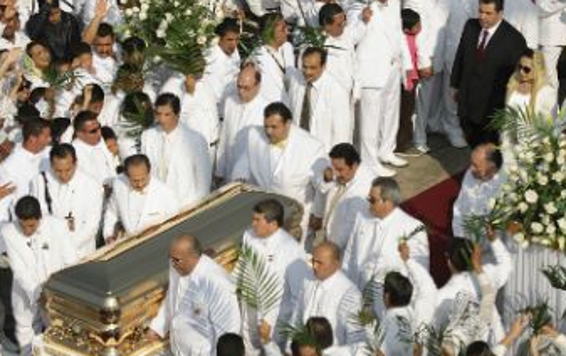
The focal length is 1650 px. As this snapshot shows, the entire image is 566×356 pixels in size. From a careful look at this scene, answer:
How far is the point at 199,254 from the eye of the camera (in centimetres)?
1031

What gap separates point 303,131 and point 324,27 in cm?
146

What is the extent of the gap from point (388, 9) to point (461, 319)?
15.1 feet

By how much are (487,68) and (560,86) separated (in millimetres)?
1453

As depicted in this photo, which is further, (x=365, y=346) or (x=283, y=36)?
(x=283, y=36)

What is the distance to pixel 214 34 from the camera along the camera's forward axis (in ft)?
43.5

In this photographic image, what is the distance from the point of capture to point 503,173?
1141 cm

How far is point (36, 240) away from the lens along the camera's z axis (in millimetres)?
11176

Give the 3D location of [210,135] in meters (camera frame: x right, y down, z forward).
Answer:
(-0.57, -0.34, 13.02)

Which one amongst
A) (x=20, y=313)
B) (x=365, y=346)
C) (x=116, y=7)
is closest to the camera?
(x=365, y=346)

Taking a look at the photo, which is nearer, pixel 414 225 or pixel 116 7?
pixel 414 225

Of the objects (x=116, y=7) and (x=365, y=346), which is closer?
(x=365, y=346)

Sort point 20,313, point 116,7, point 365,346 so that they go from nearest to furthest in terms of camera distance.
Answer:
point 365,346
point 20,313
point 116,7

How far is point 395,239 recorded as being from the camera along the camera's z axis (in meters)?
10.7

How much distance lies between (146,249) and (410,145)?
4.78m

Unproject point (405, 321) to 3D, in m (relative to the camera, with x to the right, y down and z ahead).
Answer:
(0.73, 0.85, 9.85)

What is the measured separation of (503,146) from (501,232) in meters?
1.67

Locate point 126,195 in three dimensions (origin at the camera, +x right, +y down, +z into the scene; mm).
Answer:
(-1105, 125, 11641)

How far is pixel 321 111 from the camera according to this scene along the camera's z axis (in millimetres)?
13399

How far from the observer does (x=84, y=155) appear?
1179cm

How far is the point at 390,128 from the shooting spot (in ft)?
47.6

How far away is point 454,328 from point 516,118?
113 inches

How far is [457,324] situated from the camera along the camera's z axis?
972cm
